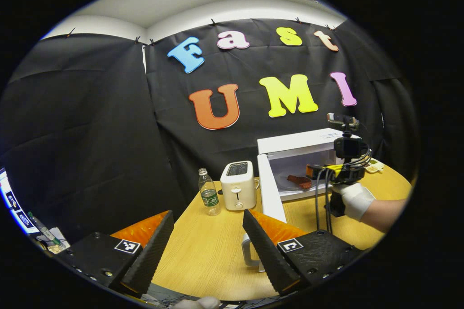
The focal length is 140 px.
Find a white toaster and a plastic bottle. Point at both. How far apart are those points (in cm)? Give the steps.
White toaster: at (237, 179), depth: about 46.6 cm
Plastic bottle: at (207, 190), depth: about 47.1 cm
Offset across the image: about 11.1 cm
Depth offset = 47.1 - 46.6 = 0.5 cm
Total distance = sqrt(offset across the image^2 + depth offset^2) = sqrt(11.1^2 + 0.5^2) = 11.1 cm
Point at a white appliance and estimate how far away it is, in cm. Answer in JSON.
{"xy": [291, 151], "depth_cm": 39.6}
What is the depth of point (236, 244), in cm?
32.6
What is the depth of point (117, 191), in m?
0.579
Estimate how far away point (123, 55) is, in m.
0.605
